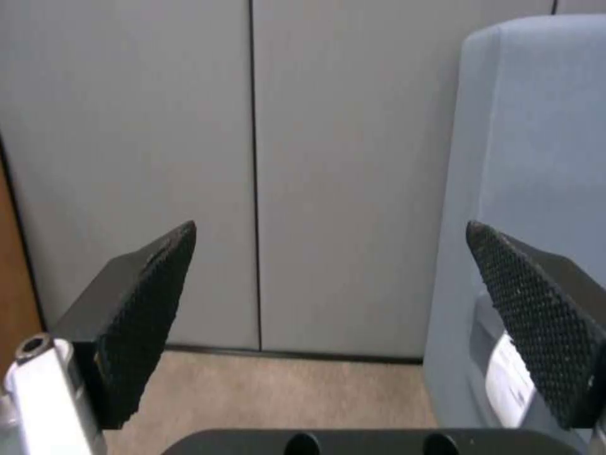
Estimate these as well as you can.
Operator: Where in the image can you see any grey wall panels? Don't guess: give absent if it isn't shown.
Robot: column 253, row 158
